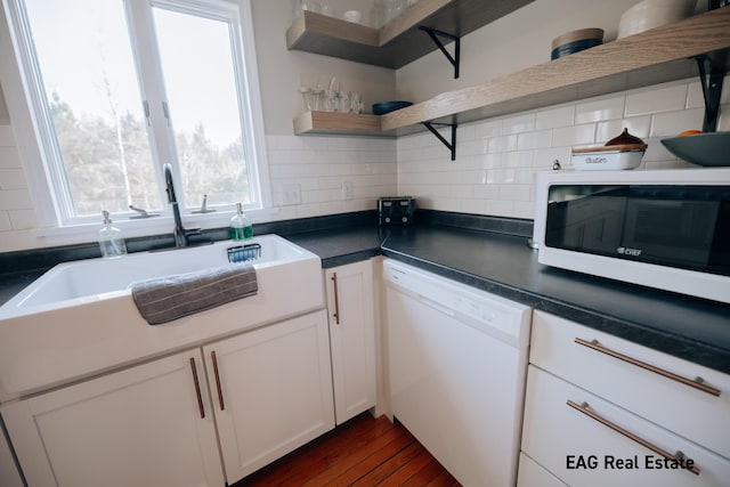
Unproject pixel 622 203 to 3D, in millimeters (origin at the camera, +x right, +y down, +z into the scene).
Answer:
(696, -108, 801)

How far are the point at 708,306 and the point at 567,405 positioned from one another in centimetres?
39

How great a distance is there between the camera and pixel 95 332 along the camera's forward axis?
829 mm

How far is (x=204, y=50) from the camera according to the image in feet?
4.84

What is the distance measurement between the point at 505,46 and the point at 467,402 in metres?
1.49

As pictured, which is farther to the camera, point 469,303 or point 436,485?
point 436,485

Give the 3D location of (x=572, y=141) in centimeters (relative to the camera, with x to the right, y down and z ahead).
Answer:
(82, -40, 117)

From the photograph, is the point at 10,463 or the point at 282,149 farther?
the point at 282,149

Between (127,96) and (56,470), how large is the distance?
1416 millimetres

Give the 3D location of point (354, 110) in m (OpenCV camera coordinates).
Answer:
(-0.06, -0.76, 1.69)

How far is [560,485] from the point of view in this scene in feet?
2.68

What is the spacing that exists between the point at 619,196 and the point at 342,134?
1390 millimetres

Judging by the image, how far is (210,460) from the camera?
1100 millimetres

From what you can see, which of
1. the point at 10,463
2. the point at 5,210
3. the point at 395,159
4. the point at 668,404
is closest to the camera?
the point at 668,404

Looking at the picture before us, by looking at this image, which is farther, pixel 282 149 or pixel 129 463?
pixel 282 149

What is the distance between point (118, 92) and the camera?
1.31 m

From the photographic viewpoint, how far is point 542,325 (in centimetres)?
80

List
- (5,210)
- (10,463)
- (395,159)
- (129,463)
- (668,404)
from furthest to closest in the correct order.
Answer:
(395,159)
(5,210)
(129,463)
(10,463)
(668,404)

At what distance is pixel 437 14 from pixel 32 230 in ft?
6.21

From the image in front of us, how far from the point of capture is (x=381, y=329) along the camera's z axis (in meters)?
1.42

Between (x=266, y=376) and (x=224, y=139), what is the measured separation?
1.20 m

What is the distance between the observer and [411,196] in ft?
6.20

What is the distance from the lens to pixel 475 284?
939 mm
